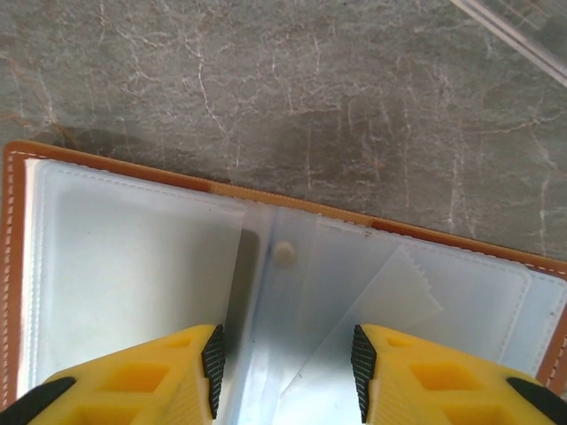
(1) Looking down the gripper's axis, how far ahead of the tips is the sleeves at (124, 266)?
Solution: 0.014 meters
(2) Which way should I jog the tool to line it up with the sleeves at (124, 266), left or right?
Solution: left
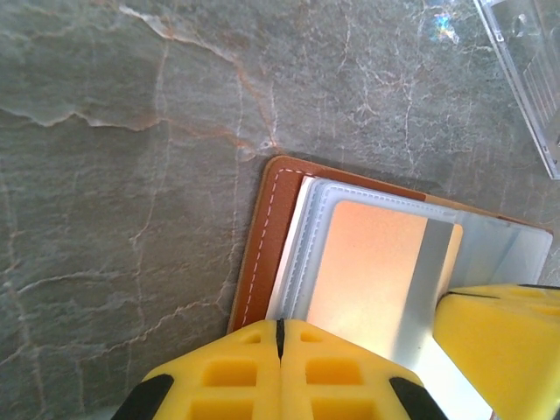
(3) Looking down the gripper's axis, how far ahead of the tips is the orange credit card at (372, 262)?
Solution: 0.016 meters
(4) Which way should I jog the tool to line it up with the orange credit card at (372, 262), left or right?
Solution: right
